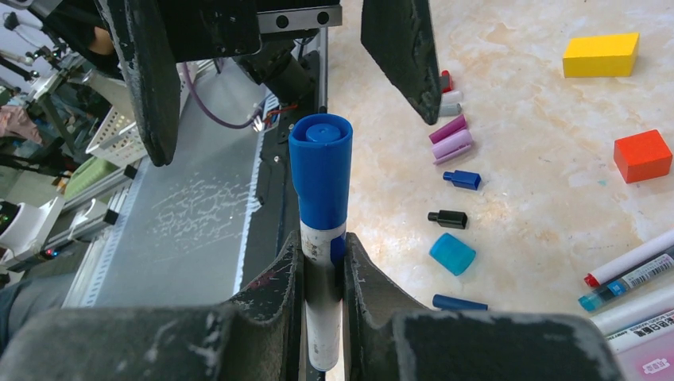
| the blue cap at column 450, row 252_width | 1.3 in |
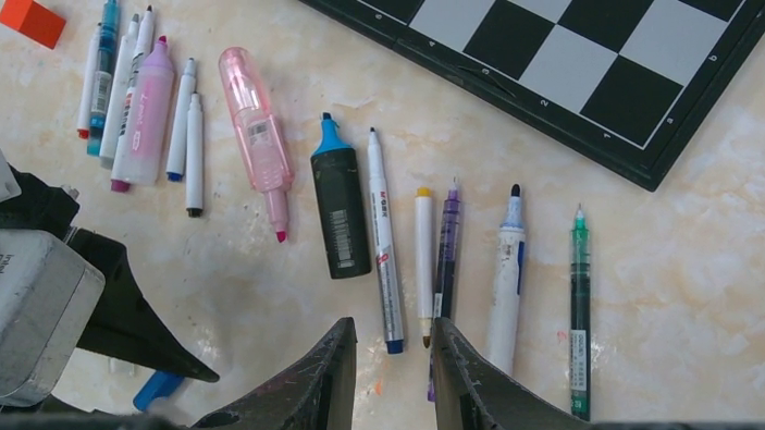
| the black highlighter at column 334, row 168_width | 1.0 in |
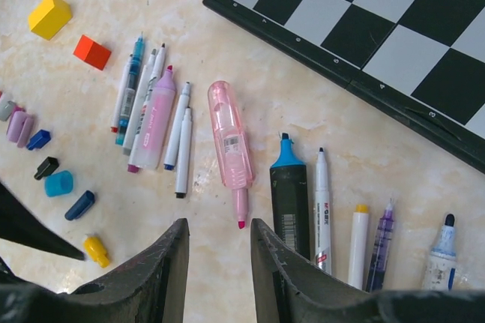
| the pink highlighter at column 229, row 136_width | 1.0 in |
